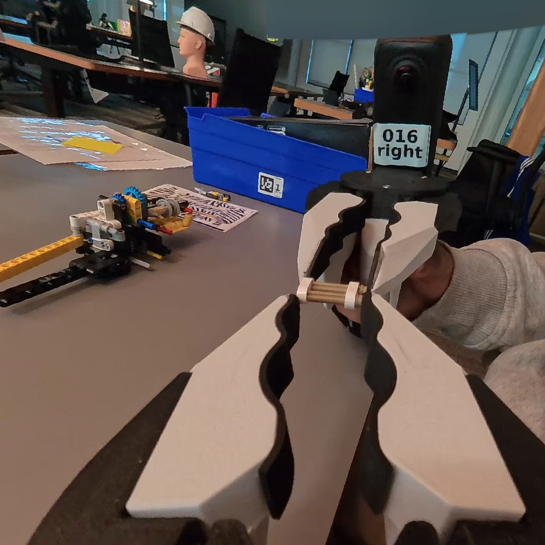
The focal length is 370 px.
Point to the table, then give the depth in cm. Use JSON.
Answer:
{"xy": [31, 370], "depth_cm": 23.7}

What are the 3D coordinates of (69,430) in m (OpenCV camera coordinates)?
(-0.104, 0.084, 0.201)

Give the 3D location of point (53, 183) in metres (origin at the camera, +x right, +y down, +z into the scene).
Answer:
(-0.266, -0.104, 0.537)

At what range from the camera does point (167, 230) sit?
1.320 feet

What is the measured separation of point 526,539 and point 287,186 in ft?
1.884

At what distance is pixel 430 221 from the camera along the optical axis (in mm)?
193

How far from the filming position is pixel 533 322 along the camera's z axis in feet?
0.936

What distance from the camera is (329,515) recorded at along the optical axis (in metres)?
0.166

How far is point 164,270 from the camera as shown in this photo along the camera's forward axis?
375 mm

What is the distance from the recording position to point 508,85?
16.571 ft

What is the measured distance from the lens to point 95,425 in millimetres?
205

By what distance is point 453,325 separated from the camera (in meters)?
0.301

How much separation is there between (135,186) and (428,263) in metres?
0.458

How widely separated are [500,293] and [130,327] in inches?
11.64

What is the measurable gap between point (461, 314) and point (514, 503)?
0.268m
